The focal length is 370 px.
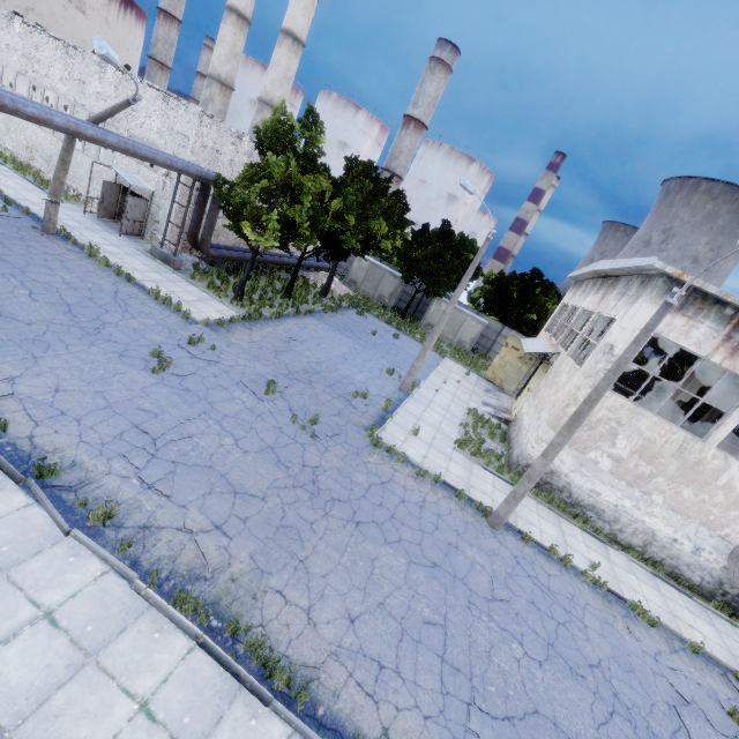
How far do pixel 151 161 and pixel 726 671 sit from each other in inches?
1115

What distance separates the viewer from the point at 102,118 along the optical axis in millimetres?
14672

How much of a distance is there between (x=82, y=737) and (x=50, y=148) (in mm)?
31188

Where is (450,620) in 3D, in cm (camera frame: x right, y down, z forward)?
(191, 588, 865)

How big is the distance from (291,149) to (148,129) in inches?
362

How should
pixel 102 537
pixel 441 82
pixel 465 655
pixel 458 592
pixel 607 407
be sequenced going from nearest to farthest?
pixel 102 537
pixel 465 655
pixel 458 592
pixel 607 407
pixel 441 82

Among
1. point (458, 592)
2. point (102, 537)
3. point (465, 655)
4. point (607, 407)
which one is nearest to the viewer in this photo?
point (102, 537)

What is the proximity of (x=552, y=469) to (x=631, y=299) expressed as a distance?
25.1ft

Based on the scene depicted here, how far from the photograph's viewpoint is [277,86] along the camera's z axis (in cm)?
3700

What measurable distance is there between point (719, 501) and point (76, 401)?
2166 cm

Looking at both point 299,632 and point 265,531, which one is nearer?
point 299,632

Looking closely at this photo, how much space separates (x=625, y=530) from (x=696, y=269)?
92564mm

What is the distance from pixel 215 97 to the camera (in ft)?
130

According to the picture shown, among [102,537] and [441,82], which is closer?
[102,537]

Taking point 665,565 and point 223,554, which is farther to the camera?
point 665,565

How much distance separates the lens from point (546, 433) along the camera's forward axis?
51.4 feet

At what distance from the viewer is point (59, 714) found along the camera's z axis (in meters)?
4.77

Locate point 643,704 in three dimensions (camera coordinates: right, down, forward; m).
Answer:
(6.70, 8.19, 9.02)

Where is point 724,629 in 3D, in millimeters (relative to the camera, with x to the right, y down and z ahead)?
(13063, 9579, 13594)

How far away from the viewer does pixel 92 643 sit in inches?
217

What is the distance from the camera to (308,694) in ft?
20.2

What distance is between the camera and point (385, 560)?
9320 millimetres

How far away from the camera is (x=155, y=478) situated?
329 inches
